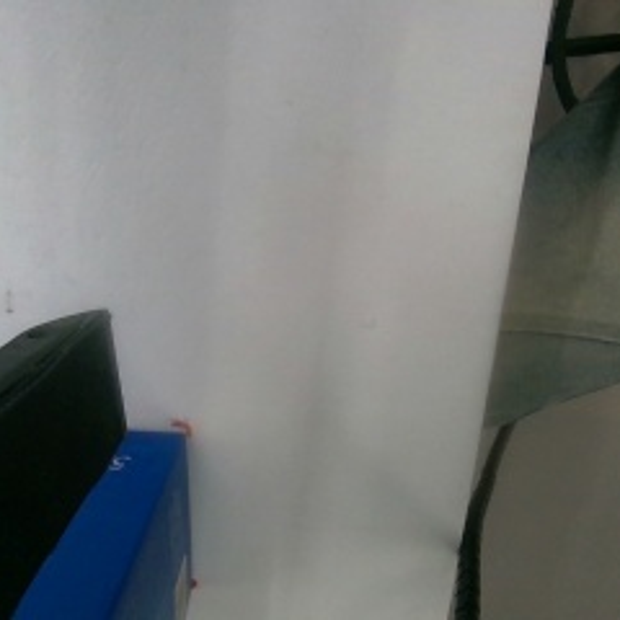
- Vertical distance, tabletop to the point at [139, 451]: 0.7 inches
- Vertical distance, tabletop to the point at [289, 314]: 0.0 inches
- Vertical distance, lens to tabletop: 9.4 inches
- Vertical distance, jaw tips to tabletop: 5.3 inches
